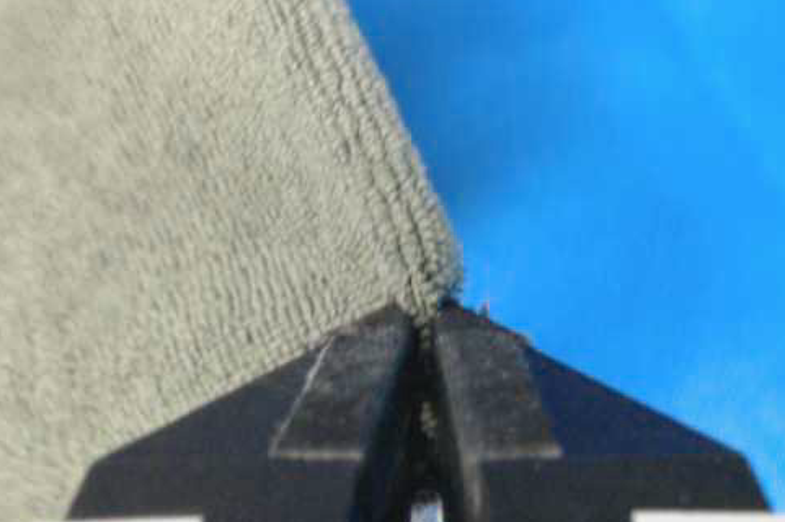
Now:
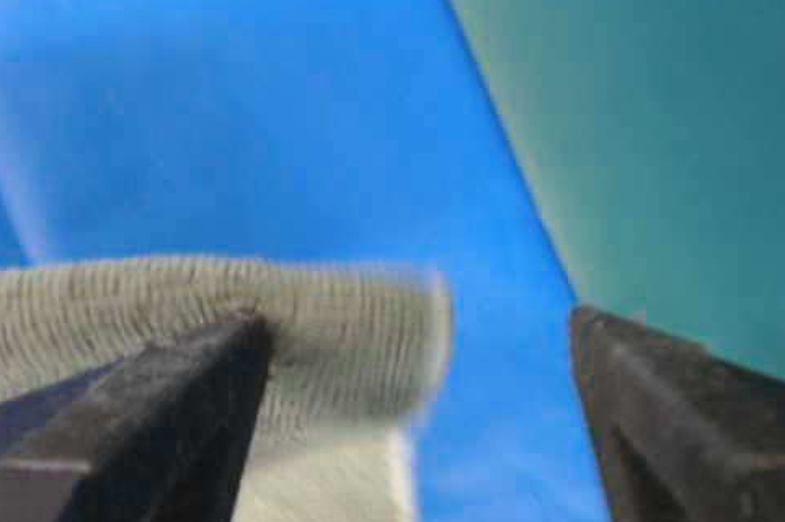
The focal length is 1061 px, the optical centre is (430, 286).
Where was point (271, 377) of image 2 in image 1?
moved
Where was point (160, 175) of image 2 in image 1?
out of view
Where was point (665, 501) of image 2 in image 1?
on the gripper
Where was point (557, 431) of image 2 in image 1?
out of view
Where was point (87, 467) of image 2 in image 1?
on the gripper
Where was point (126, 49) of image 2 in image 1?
out of view
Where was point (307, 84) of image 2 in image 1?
out of view
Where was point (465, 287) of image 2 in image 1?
out of view
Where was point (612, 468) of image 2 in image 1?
on the gripper
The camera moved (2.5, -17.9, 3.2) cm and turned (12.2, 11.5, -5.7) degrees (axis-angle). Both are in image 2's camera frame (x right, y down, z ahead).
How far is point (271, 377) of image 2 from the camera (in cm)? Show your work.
Same point in image 1: it moved, so can't triangulate
Estimated depth ≈ 16.7 cm
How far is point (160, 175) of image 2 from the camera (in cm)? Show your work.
Same point in image 1: out of view, so can't triangulate
Estimated depth ≈ 26.1 cm
